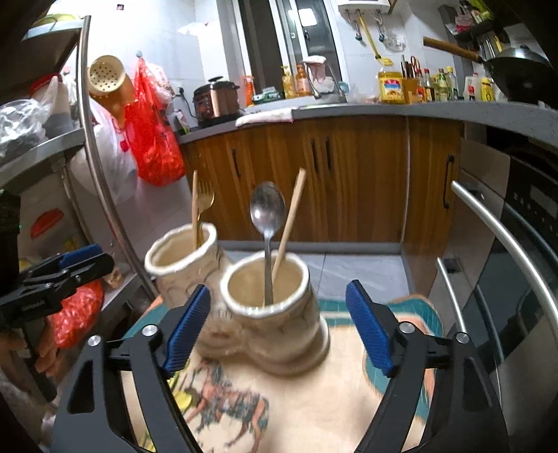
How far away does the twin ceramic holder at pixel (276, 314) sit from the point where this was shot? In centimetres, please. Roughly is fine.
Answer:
Around 16 centimetres
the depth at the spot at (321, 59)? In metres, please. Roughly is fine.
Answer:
Around 0.92 metres
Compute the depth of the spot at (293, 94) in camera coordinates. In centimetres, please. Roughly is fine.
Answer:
Around 128 centimetres
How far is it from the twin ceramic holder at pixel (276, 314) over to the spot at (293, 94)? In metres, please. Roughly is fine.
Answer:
Around 1.52 metres
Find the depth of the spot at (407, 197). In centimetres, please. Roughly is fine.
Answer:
Around 88 centimetres
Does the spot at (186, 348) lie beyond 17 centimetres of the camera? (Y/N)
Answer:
N
